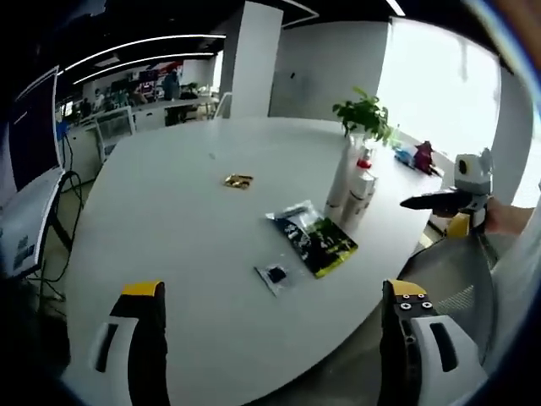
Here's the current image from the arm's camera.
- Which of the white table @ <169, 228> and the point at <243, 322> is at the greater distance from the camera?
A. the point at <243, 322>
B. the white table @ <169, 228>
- B
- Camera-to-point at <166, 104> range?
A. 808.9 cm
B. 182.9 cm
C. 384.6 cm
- B
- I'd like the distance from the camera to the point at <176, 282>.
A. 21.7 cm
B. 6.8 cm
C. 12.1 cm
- A
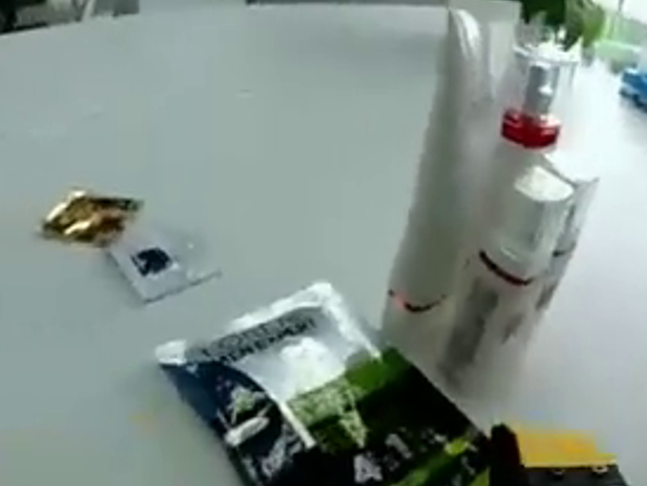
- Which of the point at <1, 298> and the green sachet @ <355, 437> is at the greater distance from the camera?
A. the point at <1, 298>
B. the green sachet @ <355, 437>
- A
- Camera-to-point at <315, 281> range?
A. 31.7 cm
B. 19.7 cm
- A
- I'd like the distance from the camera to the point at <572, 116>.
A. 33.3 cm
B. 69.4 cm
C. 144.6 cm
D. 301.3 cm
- B
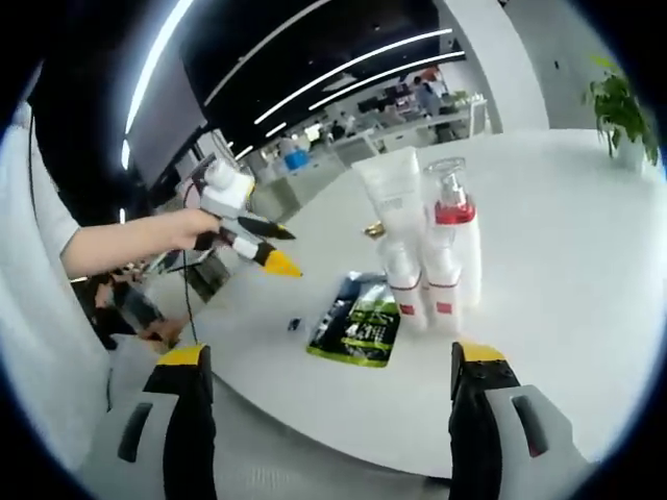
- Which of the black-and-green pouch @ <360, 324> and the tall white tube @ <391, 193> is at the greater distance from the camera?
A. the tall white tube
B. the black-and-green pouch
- B
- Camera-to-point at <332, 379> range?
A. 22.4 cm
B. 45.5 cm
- A
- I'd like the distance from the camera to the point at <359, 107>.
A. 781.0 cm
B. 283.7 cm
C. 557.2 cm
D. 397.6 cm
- D
